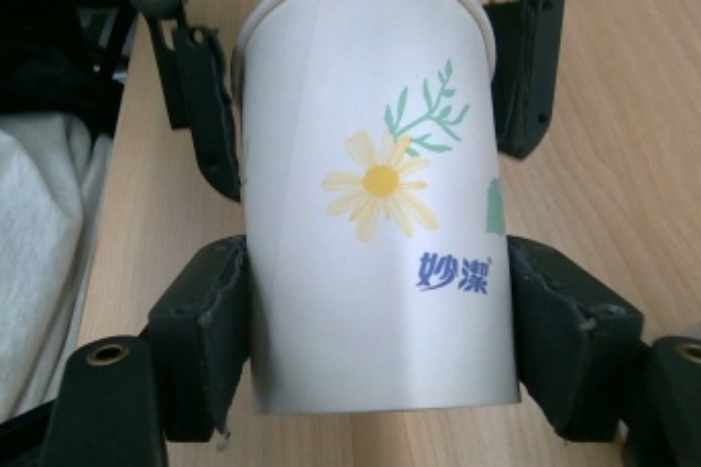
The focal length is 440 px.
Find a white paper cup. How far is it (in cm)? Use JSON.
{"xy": [382, 327], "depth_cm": 7.3}
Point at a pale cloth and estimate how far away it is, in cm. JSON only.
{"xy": [7, 172], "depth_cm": 20.4}
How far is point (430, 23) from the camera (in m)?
0.081
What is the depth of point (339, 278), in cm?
7.5
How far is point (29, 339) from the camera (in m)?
0.176
